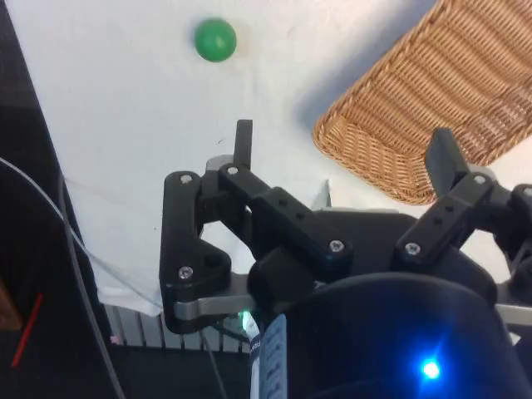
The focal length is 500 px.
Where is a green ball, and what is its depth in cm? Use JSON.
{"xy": [214, 39], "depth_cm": 52.0}
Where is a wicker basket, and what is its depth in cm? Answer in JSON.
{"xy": [457, 74], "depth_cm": 56.7}
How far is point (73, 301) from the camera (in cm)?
119.7
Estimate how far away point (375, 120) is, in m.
0.61
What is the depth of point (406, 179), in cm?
64.0
